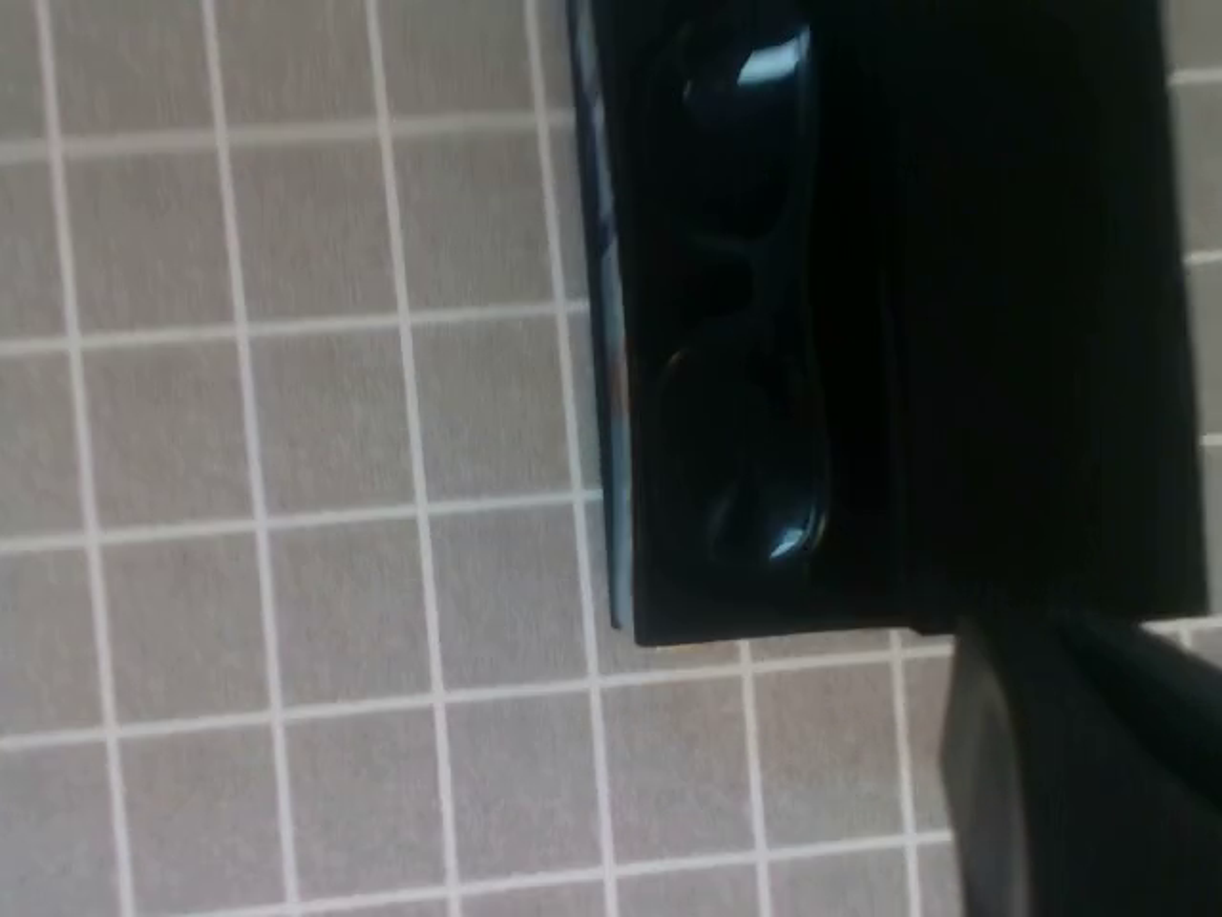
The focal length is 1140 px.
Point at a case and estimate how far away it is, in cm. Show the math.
Position in the image: (991, 308)
Opposite edges: (595, 326), (1183, 289)
Size in the image = sqrt((1183 - 595)^2 + (326 - 289)^2) = 589 px
True size ≈ 13.7 cm
Depth = focal length * true size / size in the image = 1140 * 13.7 / 589 = 26.5 cm
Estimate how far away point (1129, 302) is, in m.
0.265
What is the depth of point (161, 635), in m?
0.281
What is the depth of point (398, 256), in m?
0.285
